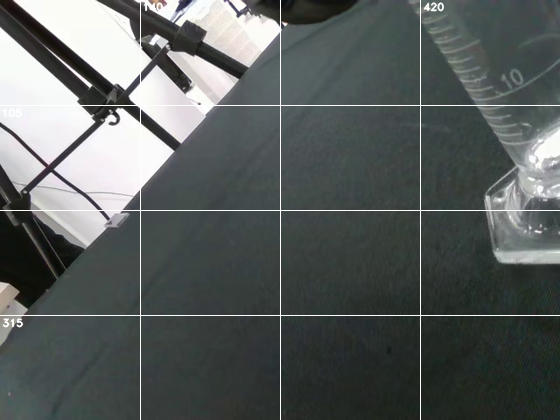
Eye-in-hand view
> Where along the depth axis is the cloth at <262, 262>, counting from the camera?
about 275mm
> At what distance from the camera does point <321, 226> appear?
about 260mm
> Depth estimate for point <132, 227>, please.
about 498mm
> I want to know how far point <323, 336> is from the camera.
about 199mm
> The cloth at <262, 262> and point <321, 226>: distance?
about 38mm
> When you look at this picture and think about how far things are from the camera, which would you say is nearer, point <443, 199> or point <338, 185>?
point <443, 199>
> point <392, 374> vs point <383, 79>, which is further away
point <383, 79>
